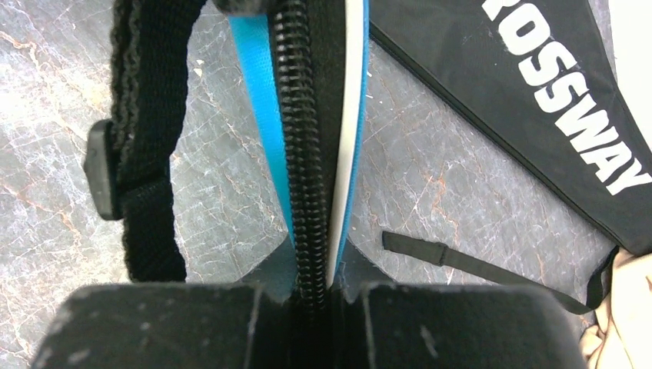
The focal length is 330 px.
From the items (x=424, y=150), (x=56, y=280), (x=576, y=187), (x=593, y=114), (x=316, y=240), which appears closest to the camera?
(x=316, y=240)

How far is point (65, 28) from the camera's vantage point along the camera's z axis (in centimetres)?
22.3

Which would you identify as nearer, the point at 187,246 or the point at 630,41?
the point at 187,246

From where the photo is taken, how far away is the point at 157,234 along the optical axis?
7.0cm

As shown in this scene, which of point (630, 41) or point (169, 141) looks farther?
point (630, 41)

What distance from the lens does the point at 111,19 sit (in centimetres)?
23.1

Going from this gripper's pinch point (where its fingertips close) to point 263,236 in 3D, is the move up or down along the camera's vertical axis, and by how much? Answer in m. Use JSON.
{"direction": "down", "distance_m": 0.026}

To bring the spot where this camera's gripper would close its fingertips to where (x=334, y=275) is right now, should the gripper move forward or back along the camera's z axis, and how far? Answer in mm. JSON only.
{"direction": "back", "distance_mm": 67}

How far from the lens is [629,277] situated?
422 millimetres

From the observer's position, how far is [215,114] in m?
0.26

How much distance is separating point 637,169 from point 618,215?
5.8 centimetres

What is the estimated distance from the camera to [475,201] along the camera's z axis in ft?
1.16

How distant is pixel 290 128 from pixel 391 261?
0.939 ft

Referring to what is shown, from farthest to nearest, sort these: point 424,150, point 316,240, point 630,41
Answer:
point 630,41
point 424,150
point 316,240

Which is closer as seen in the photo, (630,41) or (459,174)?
(459,174)

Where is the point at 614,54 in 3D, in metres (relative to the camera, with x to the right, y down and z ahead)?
(0.368, -0.167, 0.418)

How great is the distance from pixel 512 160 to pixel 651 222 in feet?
0.71

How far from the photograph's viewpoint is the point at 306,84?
0.06 metres

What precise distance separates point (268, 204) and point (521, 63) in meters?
0.28

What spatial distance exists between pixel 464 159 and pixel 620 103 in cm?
20.1

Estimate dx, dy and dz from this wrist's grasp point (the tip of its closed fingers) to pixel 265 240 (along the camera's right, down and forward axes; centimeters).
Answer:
(-4.8, 2.9, 13.1)

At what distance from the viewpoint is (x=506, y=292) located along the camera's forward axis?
0.03 meters

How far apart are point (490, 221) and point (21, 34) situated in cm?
43.0

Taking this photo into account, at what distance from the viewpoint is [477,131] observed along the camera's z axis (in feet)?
1.14

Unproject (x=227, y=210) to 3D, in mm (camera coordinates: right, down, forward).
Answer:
(-78, 20, 268)

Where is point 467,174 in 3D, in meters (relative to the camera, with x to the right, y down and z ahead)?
(0.151, -0.011, 0.348)

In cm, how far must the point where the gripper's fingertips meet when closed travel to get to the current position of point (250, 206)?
13.8
